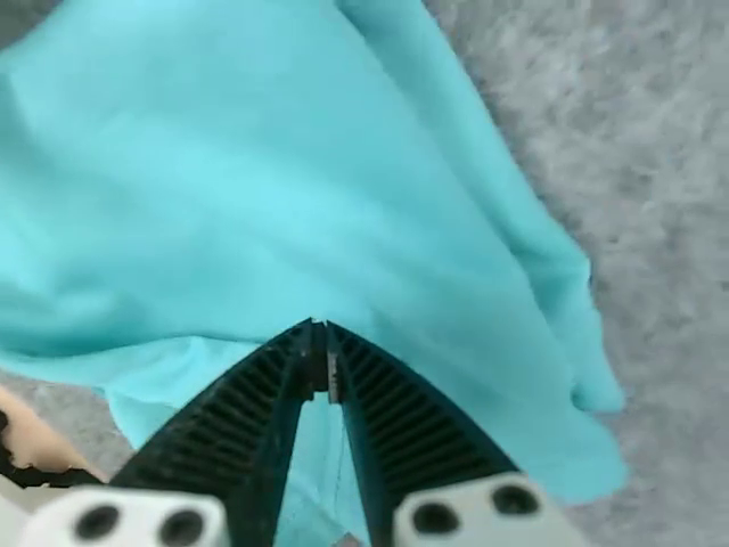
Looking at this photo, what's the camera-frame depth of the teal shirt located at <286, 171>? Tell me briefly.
Depth: 5.1 in.

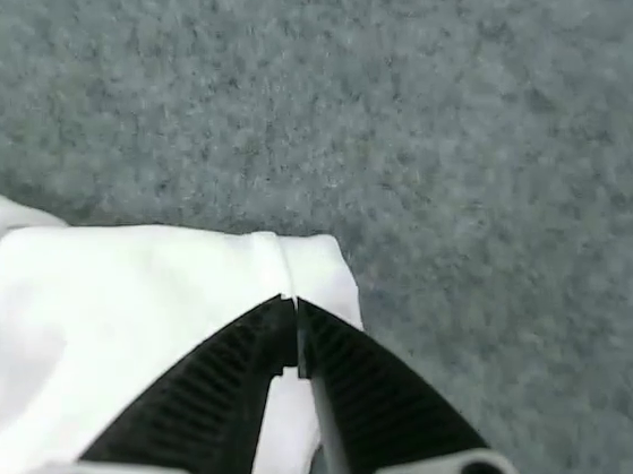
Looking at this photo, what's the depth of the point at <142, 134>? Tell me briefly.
Depth: 7.3 in.

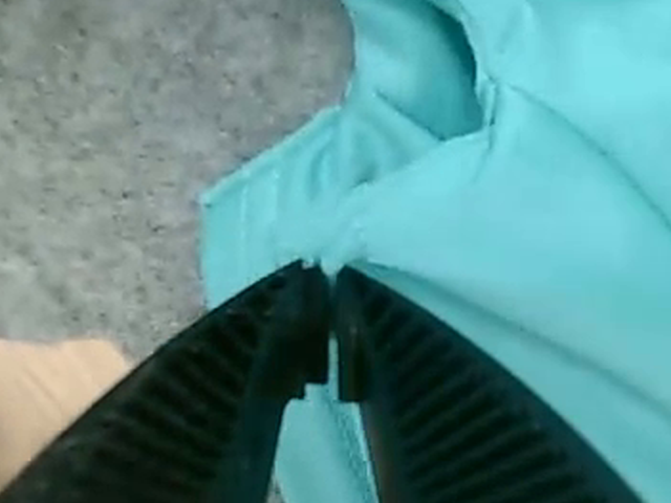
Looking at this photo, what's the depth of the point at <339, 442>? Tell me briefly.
Depth: 6.7 in.

